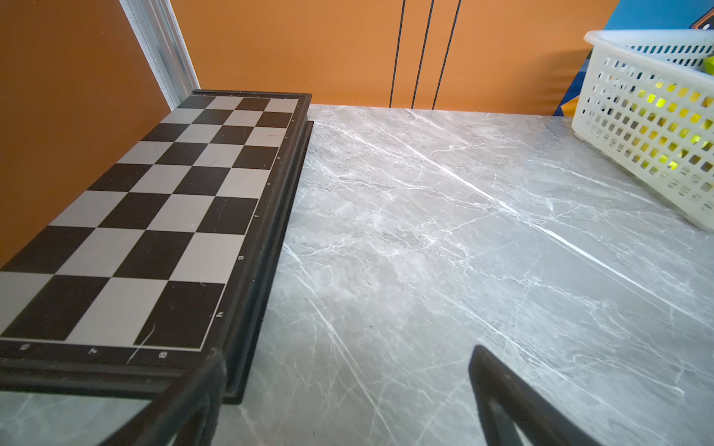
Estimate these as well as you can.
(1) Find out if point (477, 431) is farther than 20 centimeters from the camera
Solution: no
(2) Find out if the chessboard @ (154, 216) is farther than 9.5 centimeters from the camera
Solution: yes
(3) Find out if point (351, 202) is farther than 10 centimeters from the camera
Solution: yes
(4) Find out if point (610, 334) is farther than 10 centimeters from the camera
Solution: yes
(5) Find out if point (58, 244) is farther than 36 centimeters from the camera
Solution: no
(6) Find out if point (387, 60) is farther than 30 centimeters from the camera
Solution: yes
